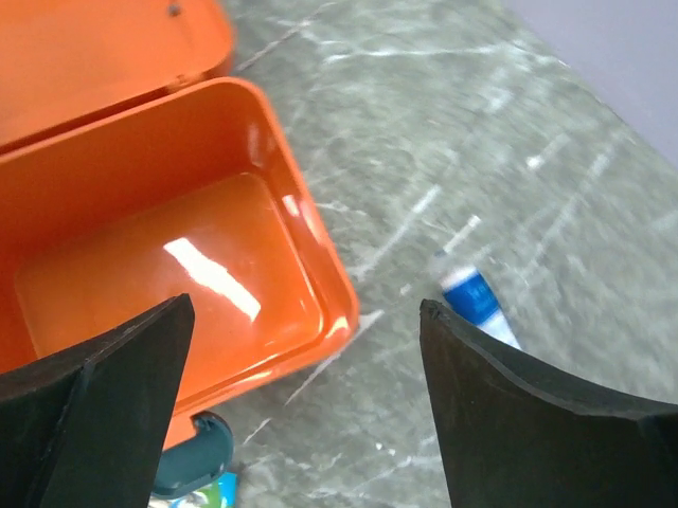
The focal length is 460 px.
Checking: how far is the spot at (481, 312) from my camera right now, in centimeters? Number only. 33.2
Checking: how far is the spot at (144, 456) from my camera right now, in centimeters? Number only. 11.1
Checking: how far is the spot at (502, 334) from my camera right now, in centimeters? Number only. 33.2
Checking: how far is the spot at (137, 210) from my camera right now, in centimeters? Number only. 34.2
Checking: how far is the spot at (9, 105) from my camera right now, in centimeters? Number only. 26.7
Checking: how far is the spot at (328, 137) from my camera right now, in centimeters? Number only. 37.7
